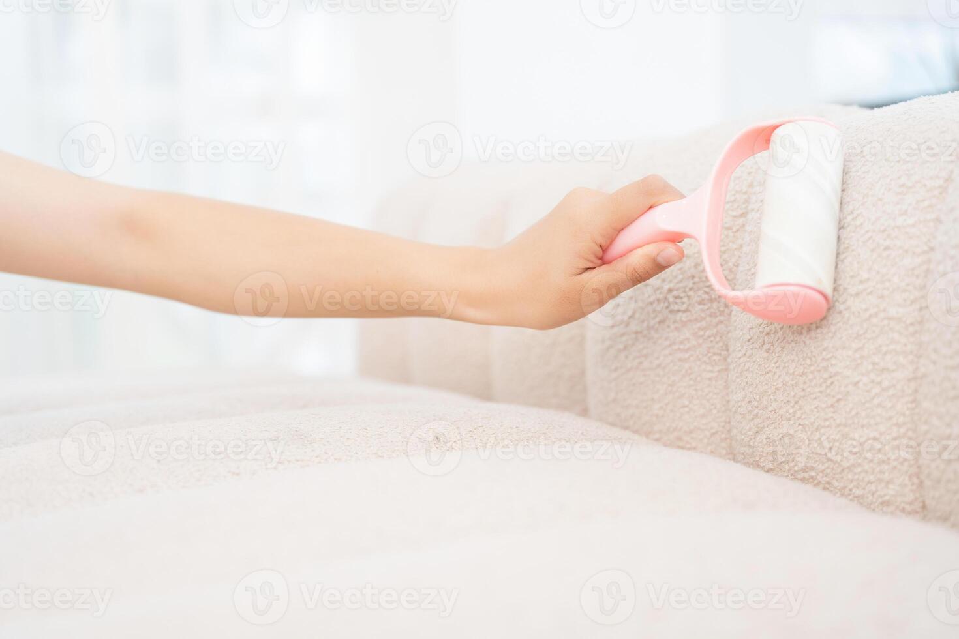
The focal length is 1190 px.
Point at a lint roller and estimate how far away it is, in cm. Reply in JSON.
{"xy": [781, 220], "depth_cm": 81.8}
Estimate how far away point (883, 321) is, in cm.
77.5
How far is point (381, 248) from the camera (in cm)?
104.2
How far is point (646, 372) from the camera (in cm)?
97.7
